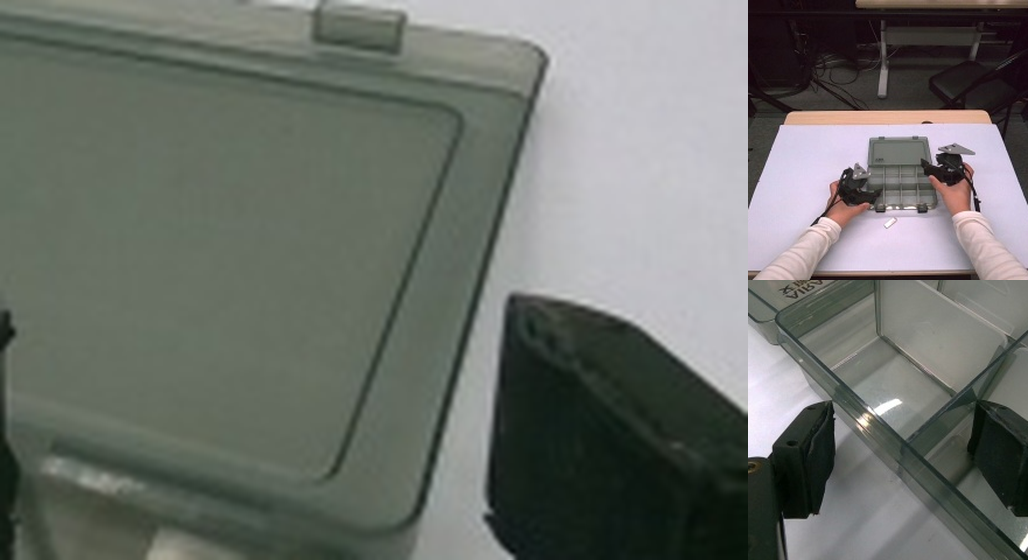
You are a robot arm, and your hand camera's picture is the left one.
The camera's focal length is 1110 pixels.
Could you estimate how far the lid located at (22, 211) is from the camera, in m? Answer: 0.222
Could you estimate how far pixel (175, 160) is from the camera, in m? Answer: 0.233
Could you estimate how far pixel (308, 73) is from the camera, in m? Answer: 0.250
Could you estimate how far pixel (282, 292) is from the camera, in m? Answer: 0.210
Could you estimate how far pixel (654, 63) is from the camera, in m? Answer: 0.257
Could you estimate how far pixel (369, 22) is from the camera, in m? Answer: 0.250
